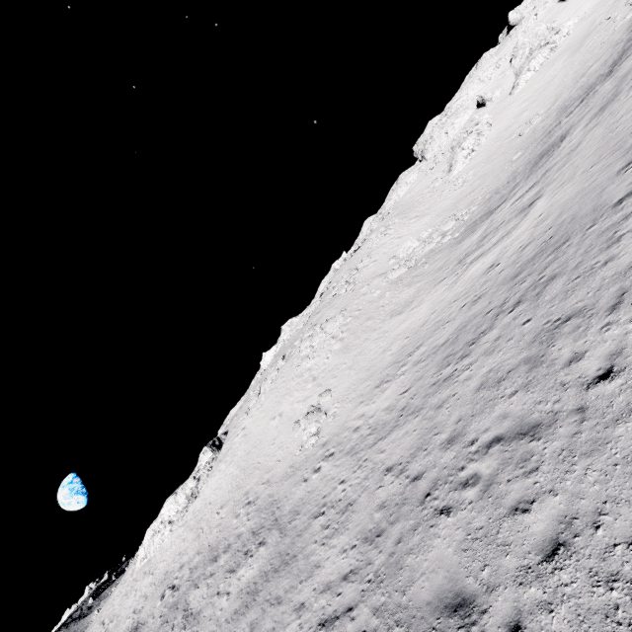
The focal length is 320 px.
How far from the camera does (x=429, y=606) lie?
6.84 m

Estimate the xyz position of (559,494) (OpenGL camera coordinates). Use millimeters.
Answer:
(4775, -3497, -6199)

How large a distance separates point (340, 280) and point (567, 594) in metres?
42.0

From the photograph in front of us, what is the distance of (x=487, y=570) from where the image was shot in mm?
6340

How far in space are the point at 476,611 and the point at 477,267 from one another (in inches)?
694

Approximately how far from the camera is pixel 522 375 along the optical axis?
9.53 m

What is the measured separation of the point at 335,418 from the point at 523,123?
138 ft

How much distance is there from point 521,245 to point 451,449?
39.5 feet

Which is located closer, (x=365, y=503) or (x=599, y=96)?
(x=365, y=503)

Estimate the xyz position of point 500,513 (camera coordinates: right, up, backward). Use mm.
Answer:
(4073, -4357, -6988)

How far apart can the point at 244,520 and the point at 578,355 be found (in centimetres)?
2136

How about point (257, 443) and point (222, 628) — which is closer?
point (222, 628)

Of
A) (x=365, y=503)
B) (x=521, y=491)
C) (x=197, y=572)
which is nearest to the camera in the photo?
(x=521, y=491)

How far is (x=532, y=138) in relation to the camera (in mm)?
32344

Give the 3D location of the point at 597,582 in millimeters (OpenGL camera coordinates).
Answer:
(4287, -4046, -4805)

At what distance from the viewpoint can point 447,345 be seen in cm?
1565

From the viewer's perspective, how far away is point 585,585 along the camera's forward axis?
16.1 feet

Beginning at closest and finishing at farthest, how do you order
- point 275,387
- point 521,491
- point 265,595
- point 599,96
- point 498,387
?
point 521,491 < point 498,387 < point 265,595 < point 599,96 < point 275,387

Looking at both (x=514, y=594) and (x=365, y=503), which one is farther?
(x=365, y=503)

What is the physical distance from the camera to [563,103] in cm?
3212

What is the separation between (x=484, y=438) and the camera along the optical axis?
9.05 m

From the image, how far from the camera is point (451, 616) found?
20.6 ft

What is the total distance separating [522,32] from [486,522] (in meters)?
79.2
